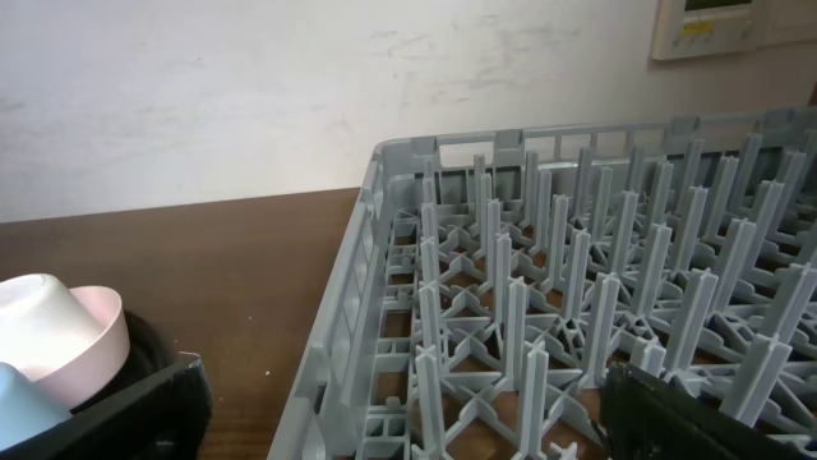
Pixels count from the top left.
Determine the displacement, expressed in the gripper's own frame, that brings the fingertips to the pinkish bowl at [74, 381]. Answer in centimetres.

left by 23.3 centimetres, down by 14.7 centimetres, forward by 14.4 centimetres

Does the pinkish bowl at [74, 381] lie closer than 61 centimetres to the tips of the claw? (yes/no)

yes

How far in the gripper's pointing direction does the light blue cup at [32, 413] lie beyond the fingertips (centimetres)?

9.4 centimetres

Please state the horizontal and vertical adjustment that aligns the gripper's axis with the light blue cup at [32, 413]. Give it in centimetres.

left by 21.0 centimetres, down by 11.9 centimetres

